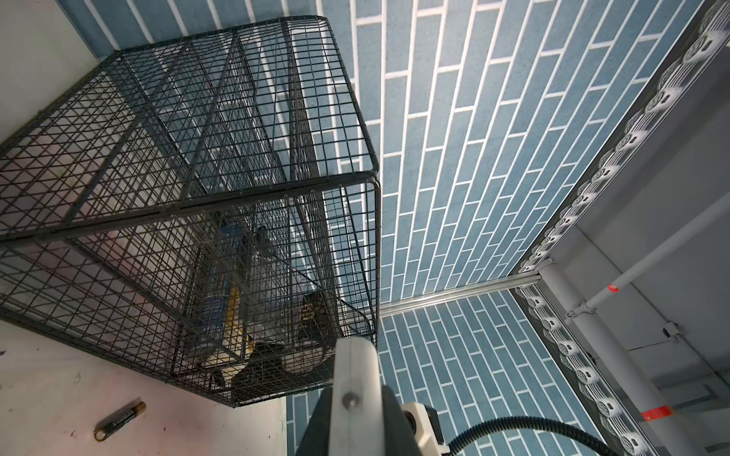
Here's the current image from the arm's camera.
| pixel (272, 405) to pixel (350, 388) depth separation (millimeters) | 553 |
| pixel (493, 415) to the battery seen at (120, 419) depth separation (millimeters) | 494 |
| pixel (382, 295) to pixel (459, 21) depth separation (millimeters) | 529 |
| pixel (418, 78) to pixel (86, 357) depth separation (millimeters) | 173 |
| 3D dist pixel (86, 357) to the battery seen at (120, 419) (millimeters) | 60 |
